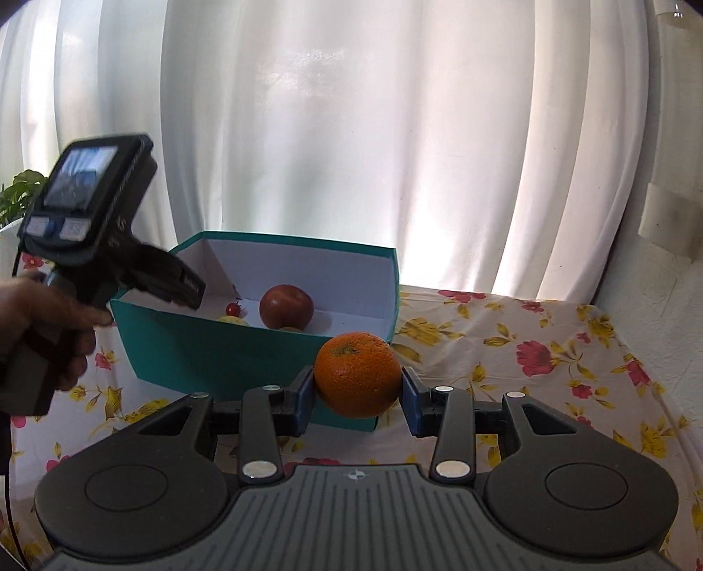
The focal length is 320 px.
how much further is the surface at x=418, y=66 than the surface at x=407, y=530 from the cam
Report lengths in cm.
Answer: 34.1
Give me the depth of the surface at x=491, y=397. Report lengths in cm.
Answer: 34.1
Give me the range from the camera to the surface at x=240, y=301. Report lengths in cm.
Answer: 47.9
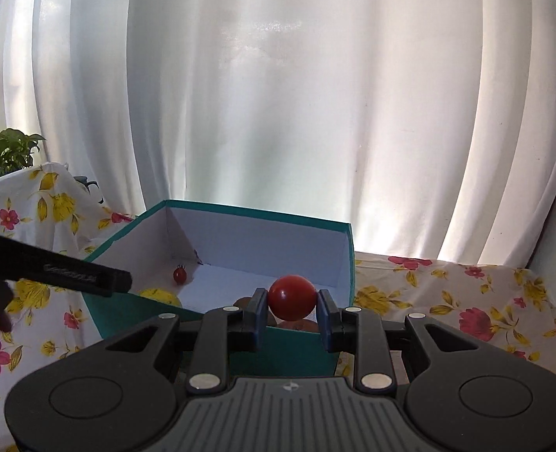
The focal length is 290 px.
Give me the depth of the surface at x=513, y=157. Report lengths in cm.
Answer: 36.6
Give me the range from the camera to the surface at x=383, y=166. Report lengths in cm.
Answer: 44.4
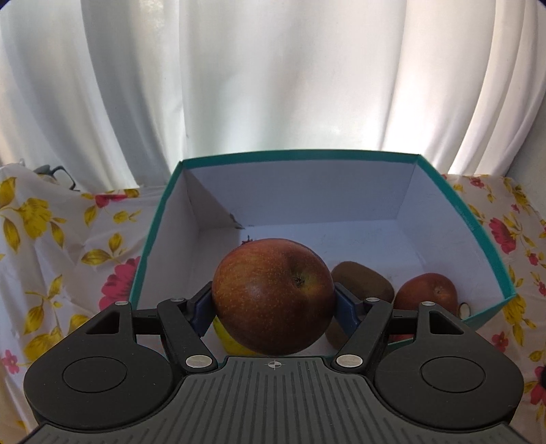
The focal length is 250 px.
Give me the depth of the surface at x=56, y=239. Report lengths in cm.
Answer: 24.7
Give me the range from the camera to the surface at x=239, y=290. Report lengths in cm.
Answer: 10.3
